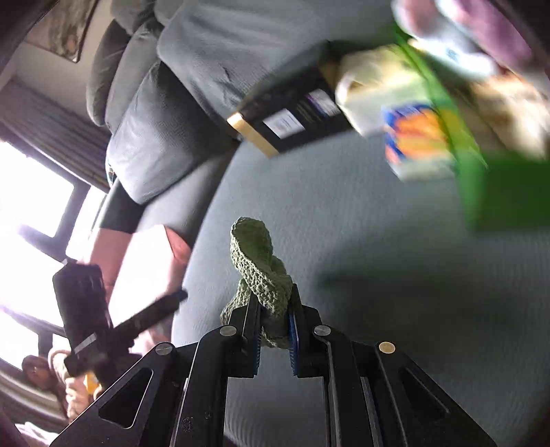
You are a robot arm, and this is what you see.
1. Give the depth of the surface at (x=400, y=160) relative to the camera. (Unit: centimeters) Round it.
About 13 centimeters.
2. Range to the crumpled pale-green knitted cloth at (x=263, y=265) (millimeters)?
About 111 millimeters.
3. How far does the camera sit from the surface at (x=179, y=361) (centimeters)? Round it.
About 6 centimeters.
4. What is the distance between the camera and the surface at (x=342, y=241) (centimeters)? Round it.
About 16 centimeters.
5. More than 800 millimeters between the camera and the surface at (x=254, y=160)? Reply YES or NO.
NO.
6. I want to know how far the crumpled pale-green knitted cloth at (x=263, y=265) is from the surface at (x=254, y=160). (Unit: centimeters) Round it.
About 27 centimeters.
